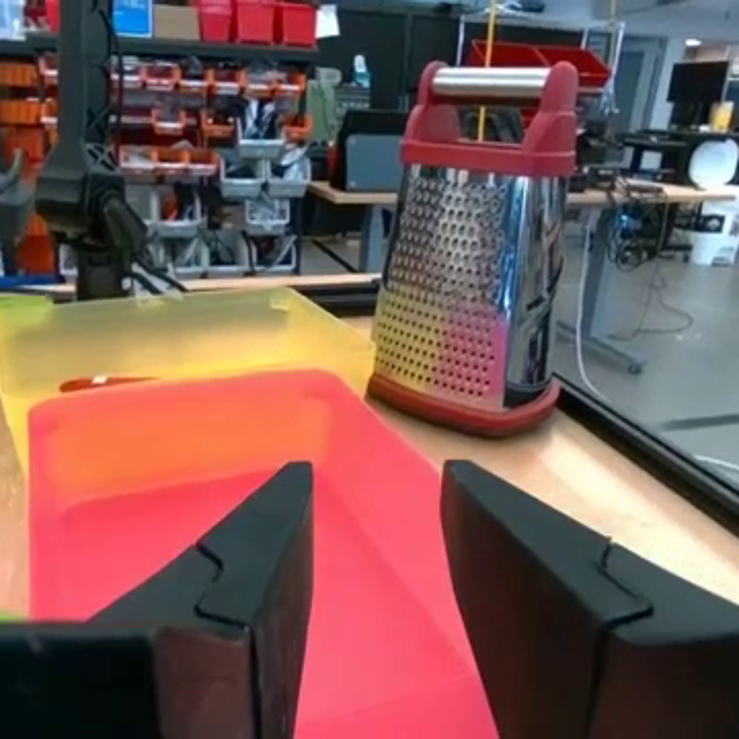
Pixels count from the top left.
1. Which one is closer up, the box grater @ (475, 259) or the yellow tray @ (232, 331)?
The box grater is closer.
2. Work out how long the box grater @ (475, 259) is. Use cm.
About 25.7 cm, I think.
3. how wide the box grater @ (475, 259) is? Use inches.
The box grater @ (475, 259): about 4.9 in.
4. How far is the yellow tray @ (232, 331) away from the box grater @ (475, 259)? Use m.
0.257 m
